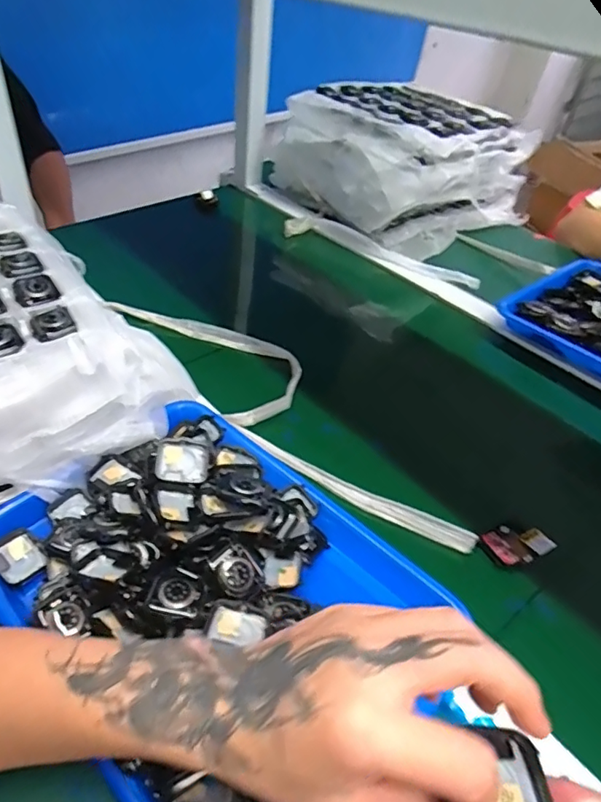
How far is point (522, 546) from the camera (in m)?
0.451
